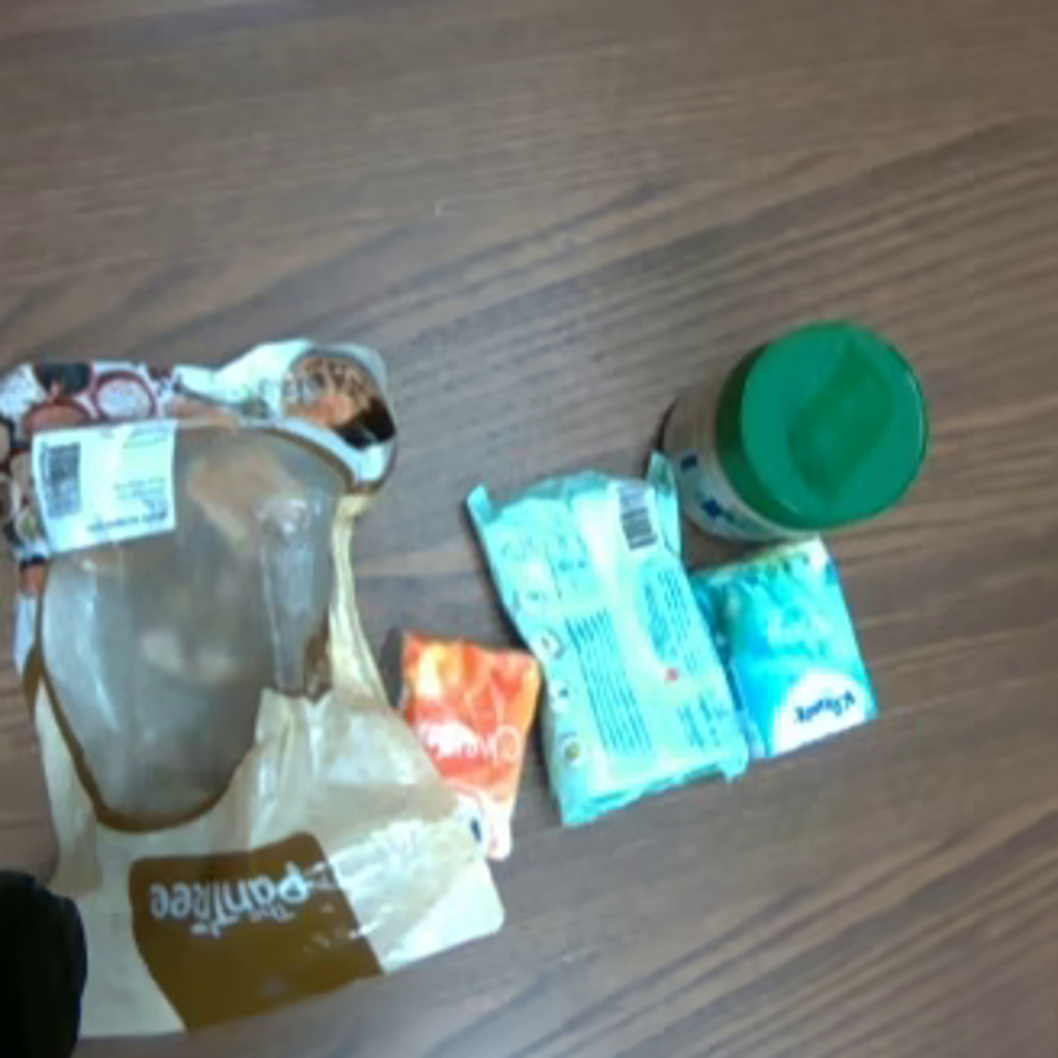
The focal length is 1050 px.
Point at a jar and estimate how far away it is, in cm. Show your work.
Pixel: (795, 437)
Edges: (768, 346), (829, 530)
Span in pixels = √((829 − 768)² + (530 − 346)²) = 194 px
Actual span ≈ 6.1 cm
Depth = focal length × actual span / span in pixels = 1050 × 6.1 / 194 = 33.0 cm
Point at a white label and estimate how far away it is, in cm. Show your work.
Pixel: (98, 466)
Edges: (100, 426), (111, 544)
Span in pixels = √((111 − 100)² + (544 − 426)²) = 119 px
Actual span ≈ 3.9 cm
Depth = focal length × actual span / span in pixels = 1050 × 3.9 / 119 = 34.4 cm
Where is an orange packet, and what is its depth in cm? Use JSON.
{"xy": [472, 688], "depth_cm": 36.3}
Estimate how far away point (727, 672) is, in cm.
38.9
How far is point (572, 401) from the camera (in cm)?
40.3
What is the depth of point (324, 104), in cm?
38.9
